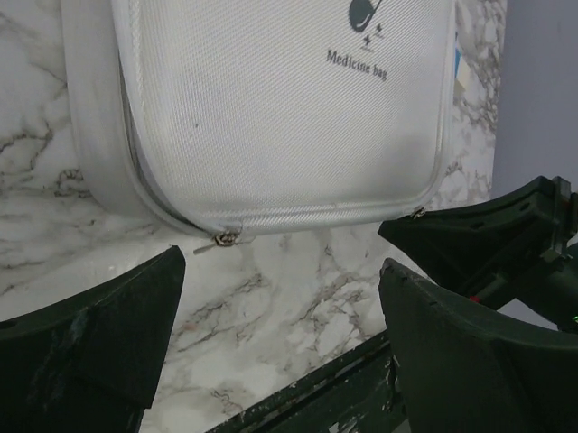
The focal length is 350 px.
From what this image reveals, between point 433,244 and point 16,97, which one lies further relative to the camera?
point 433,244

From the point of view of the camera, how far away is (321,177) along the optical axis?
0.654 feet

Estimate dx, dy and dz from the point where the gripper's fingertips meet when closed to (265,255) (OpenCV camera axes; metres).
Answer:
(-0.015, 0.011, 0.148)

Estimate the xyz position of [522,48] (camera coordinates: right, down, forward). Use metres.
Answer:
(0.426, -0.319, 0.645)

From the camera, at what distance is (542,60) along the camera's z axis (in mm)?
629

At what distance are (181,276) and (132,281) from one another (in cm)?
4.0

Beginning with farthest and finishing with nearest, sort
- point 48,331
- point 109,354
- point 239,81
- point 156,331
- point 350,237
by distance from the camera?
point 350,237 → point 239,81 → point 156,331 → point 109,354 → point 48,331

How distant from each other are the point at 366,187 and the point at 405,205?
0.059 metres

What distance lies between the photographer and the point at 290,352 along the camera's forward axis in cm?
33.2

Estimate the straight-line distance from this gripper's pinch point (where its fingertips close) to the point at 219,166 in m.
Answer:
0.050

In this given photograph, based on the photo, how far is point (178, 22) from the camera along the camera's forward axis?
135 mm

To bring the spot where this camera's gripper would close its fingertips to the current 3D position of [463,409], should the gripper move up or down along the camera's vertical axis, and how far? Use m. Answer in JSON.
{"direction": "down", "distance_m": 0.021}

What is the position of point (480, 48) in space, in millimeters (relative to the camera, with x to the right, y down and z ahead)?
(306, -279, 566)

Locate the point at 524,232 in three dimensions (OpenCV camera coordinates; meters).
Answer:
(0.150, 0.007, 0.226)

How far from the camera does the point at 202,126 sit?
5.80 inches

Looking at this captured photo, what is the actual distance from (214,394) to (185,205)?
195 mm

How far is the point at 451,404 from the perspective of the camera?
0.079m

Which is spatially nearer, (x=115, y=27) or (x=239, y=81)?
(x=115, y=27)

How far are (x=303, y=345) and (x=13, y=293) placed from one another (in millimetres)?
241

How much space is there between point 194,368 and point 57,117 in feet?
0.619

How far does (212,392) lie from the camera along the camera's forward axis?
0.275 meters

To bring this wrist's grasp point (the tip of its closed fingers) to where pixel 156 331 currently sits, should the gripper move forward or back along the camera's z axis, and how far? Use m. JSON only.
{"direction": "back", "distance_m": 0.028}

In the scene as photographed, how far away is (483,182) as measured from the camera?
0.644 meters

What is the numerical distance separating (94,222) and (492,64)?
675mm

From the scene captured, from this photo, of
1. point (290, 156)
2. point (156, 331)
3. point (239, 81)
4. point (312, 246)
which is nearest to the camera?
point (156, 331)

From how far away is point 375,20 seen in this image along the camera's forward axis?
8.01 inches

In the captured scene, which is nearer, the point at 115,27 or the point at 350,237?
the point at 115,27
